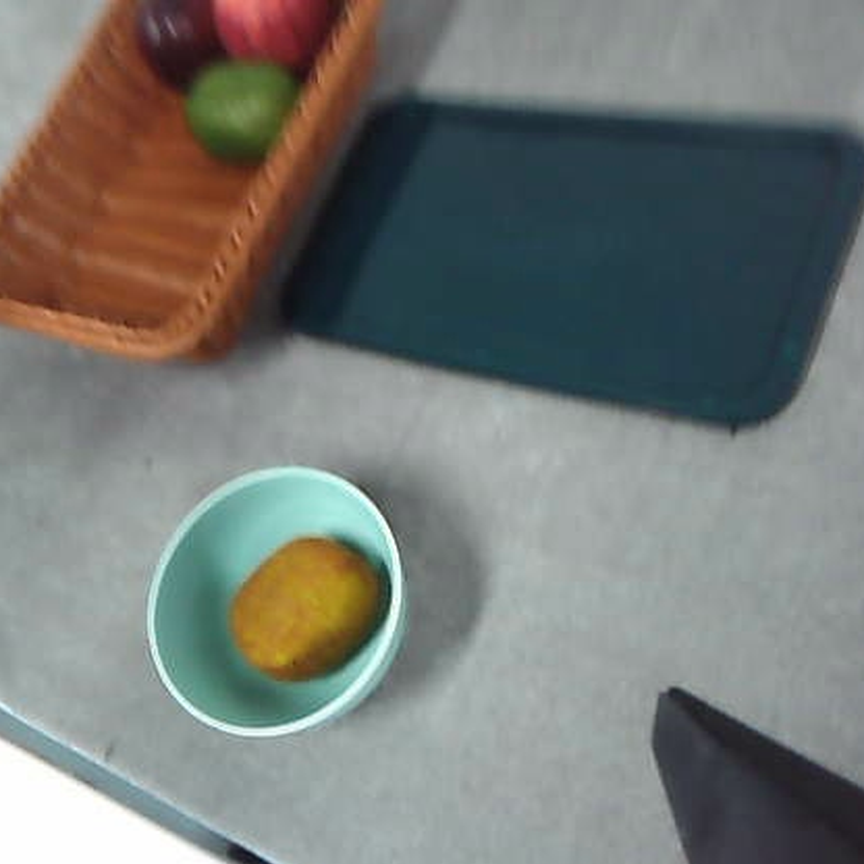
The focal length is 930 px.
Not the length, the width: how wide is the yellowish fruit, in meters? Return JSON. -> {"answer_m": 0.072}
What's the z-distance of the basket from the camera, in meters? Return JSON. -> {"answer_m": 0.593}
Give an estimate of the overall length of the tray. Use meters. Return JSON. -> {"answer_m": 0.267}
Please compute the straight-line distance between the purple fruit located at (173, 32) and the basket located at (117, 237). Use meters. Return JSON. -> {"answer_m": 0.125}
